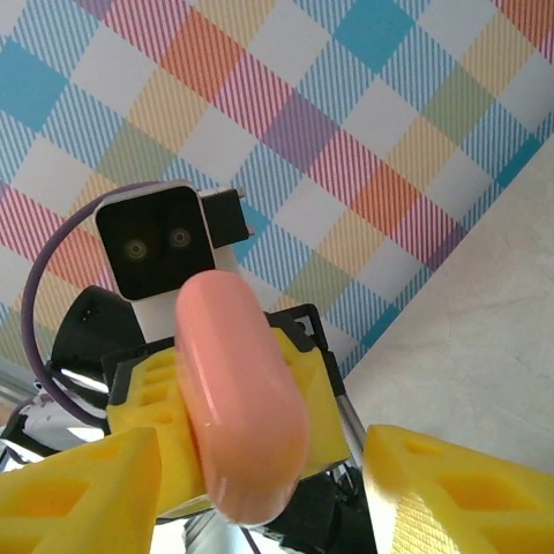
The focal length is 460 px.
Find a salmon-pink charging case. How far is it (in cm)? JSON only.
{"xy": [244, 403], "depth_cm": 8.0}
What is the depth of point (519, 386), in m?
0.48
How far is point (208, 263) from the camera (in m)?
0.18
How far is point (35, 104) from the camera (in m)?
0.62
